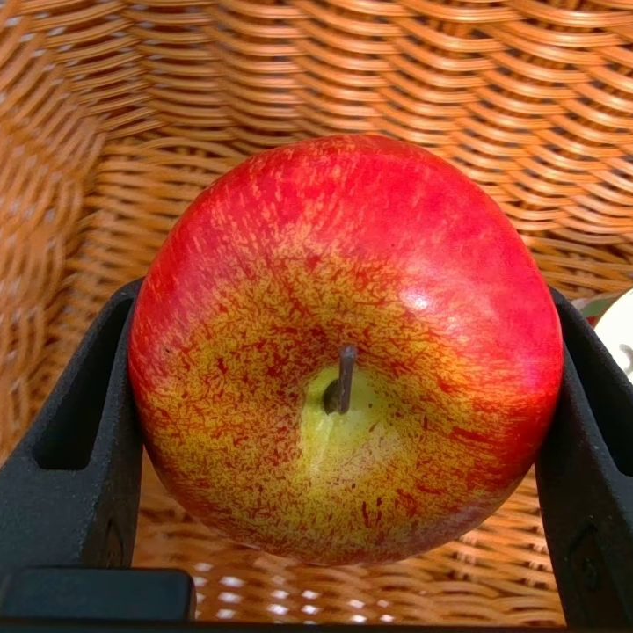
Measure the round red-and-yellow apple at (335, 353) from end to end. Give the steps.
True size ≈ 6.7 cm
Opposite edges: (135, 400), (552, 303)
Apparent size = sqrt((552 - 135)^2 + (400 - 303)^2) = 428 px
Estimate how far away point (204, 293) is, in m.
0.08
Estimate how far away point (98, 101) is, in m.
0.17
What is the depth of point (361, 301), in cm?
7.9
